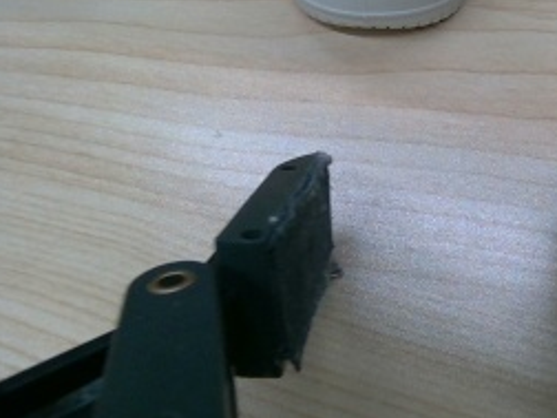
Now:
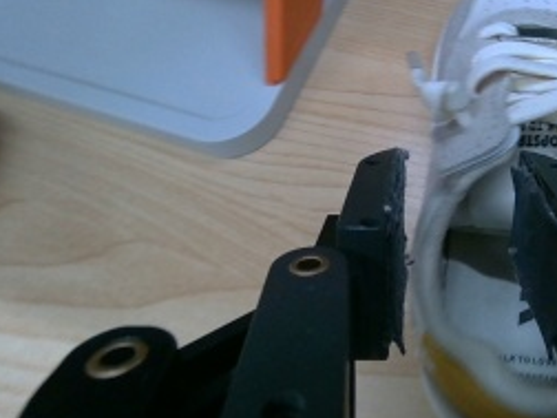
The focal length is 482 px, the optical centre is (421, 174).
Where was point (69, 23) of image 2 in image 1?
out of view
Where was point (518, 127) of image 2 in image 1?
out of view
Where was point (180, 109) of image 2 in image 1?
out of view
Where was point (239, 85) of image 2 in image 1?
out of view
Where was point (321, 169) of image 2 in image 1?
out of view
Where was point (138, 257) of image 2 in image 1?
out of view
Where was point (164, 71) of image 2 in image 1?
out of view
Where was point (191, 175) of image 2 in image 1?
out of view
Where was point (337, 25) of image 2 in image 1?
out of view
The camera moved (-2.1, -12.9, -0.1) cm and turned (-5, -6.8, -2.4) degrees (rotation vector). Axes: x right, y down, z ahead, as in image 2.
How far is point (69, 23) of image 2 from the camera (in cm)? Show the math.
In image 1: out of view, so can't triangulate
Estimated depth: about 20.8 cm
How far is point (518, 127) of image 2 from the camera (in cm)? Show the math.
In image 1: out of view, so can't triangulate
Estimated depth: about 11.6 cm
